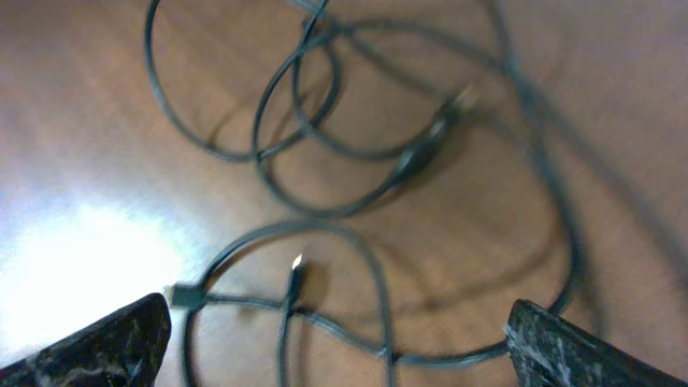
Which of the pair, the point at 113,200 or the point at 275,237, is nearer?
the point at 275,237

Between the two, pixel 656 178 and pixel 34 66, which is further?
pixel 34 66

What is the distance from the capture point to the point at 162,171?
0.309 meters

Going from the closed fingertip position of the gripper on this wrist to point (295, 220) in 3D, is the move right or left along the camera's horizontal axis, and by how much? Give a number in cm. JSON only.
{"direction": "left", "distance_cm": 3.3}

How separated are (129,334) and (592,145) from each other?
24.8 cm

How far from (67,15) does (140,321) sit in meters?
0.583

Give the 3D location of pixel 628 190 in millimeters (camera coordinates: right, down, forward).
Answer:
(163, -1, 196)

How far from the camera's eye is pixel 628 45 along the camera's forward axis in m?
0.227

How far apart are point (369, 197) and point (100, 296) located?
0.230 m

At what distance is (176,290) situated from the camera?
0.256 m

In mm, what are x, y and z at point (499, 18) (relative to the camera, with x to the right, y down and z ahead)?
(122, -133, 266)

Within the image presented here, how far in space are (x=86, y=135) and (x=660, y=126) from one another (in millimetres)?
481

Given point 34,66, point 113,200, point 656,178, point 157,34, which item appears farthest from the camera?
point 34,66

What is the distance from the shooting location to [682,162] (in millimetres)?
193

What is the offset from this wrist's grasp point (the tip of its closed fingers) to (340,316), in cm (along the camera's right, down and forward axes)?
(0.0, 4.3, 12.2)

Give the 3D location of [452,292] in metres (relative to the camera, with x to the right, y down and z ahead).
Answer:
(0.065, 0.059, 0.203)

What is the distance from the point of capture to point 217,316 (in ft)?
0.789

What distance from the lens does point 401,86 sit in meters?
0.268

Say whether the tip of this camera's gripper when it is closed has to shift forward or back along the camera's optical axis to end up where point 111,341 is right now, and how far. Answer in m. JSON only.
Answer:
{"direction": "back", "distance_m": 0.022}

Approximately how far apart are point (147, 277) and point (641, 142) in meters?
0.347

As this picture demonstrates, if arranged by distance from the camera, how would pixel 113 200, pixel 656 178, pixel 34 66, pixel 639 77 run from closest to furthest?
pixel 656 178, pixel 639 77, pixel 113 200, pixel 34 66

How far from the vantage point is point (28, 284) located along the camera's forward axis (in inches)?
12.03

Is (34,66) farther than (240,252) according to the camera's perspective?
Yes

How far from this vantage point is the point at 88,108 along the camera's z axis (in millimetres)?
380

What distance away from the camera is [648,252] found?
18.2cm

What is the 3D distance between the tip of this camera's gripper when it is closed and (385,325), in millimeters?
123

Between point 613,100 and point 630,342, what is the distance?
14.3cm
